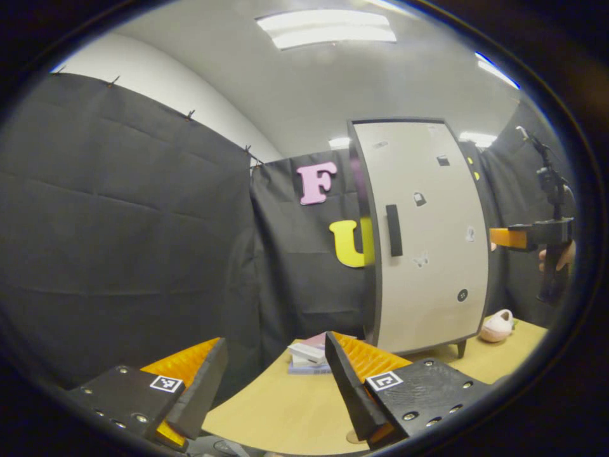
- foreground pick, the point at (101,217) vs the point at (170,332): point at (101,217)
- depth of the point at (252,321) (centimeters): 105.4
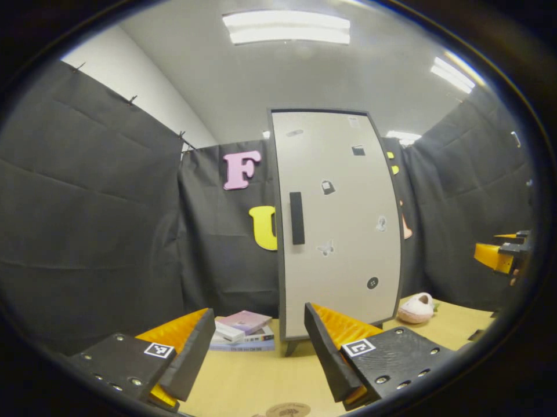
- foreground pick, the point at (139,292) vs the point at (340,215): point at (340,215)
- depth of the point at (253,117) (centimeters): 259.9
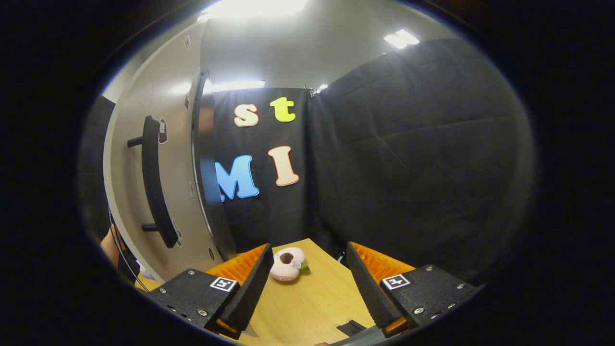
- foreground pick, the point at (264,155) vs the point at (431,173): point at (431,173)
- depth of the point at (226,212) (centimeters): 80.1
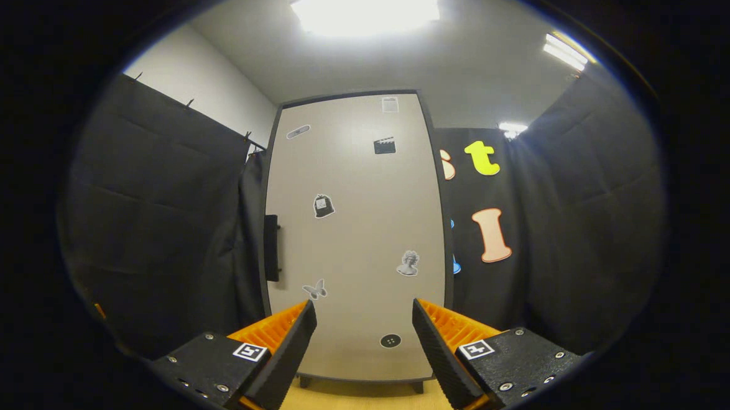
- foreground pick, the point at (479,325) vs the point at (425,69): point at (479,325)
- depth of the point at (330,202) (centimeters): 38.4
